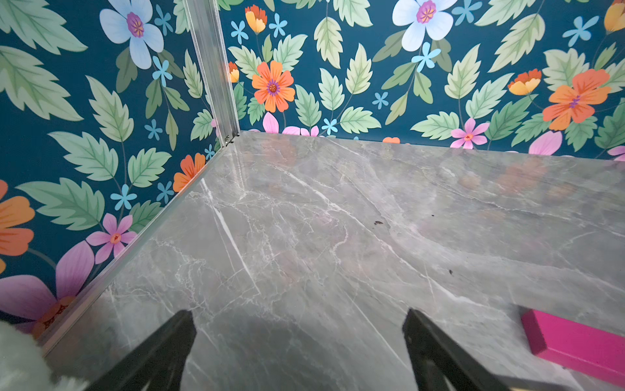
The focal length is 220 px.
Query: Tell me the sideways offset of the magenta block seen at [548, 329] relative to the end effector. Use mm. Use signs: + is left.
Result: -180
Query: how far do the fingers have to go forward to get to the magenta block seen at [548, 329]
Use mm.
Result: 40
